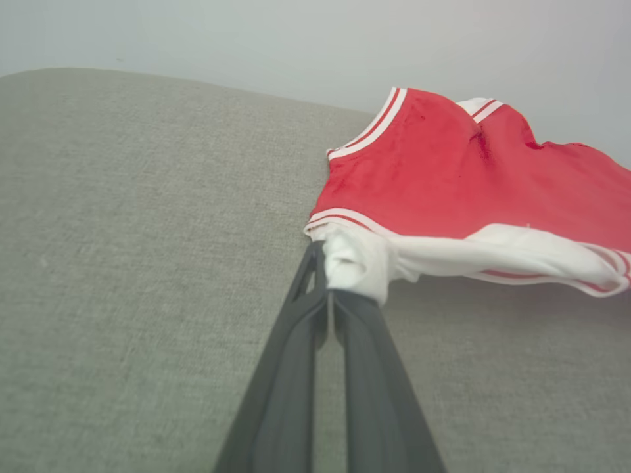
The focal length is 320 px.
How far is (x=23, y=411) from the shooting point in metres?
0.13

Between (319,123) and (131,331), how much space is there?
0.24 meters

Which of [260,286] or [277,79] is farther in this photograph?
[277,79]

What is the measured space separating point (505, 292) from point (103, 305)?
0.727 ft

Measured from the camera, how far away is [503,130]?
327 millimetres

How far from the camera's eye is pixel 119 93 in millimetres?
315

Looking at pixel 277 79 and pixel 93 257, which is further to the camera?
pixel 277 79

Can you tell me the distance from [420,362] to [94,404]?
0.464ft

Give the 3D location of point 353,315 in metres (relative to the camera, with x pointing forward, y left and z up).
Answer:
(0.076, -0.009, -0.019)

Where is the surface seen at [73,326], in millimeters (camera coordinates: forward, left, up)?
(153, 109, -40)

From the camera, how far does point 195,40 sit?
489mm

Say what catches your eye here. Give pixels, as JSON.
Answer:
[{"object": "white sleeve", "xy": [353, 263]}]

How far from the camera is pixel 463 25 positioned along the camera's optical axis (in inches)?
17.27

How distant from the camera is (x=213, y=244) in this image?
0.19 m

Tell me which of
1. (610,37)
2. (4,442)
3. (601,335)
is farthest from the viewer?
(610,37)

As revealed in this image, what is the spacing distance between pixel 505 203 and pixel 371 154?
116 millimetres

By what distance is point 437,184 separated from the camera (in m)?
0.25

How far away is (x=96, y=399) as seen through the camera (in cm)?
13.5
